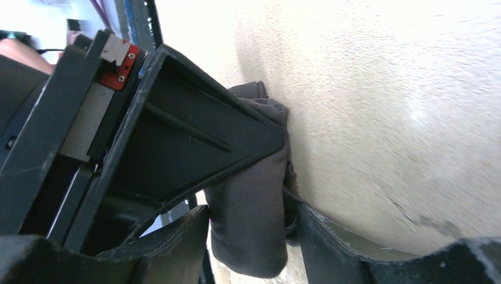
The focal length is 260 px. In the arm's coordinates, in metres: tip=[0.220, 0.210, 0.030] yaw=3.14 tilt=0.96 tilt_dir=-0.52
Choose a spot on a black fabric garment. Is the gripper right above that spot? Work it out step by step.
Black fabric garment: at (246, 197)
Spot straight below the gripper: (251, 208)
Offset right in the picture ~ 0.007 m
Offset up in the picture ~ 0.013 m
Picture right, in the arm's axes = (cos(yaw), sin(yaw)) = (cos(3.14), sin(3.14)) = (-1.000, 0.002)
Picture up, in the arm's axes = (-sin(yaw), cos(yaw)) = (-0.002, -1.000)
Move = offset right * picture right + offset up * picture up = 0.007 * (-1.000, 0.002) + 0.013 * (-0.002, -1.000) = (-0.007, -0.013) m
New position = tip + move = (0.220, 0.210) + (-0.007, -0.013) = (0.213, 0.197) m
Length of the move = sqrt((-0.007)**2 + (-0.013)**2) = 0.015 m
Lined up (within 0.02 m)? 0.015 < 0.02, so yes
